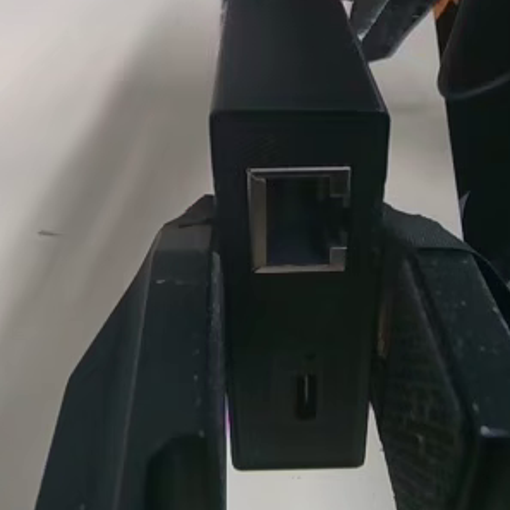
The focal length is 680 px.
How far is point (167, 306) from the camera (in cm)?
6.9
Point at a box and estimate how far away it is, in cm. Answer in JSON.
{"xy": [294, 165], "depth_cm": 7.7}
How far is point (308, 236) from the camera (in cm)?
7.9
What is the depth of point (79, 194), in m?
0.237
